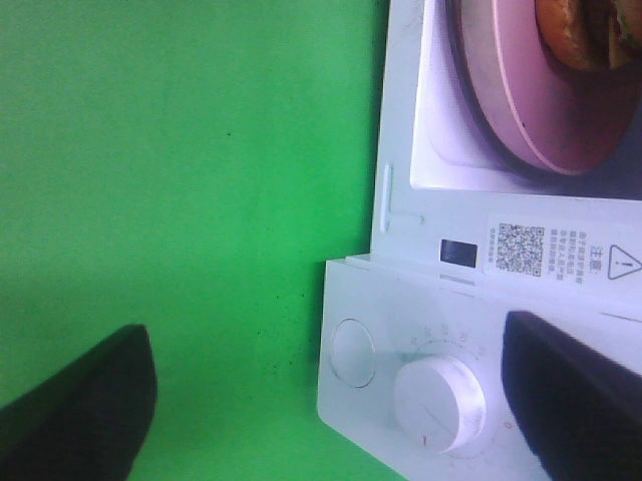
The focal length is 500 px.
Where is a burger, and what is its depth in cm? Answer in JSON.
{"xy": [587, 36], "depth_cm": 31.0}
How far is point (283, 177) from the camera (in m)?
0.28
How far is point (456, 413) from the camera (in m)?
0.20
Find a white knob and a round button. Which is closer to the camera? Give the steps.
White knob: at (439, 400), depth ≈ 20.6 cm
Round button: at (352, 353), depth ≈ 27.2 cm
Comparison: 20.6 < 27.2
Answer: white knob
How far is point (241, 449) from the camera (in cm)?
28.4
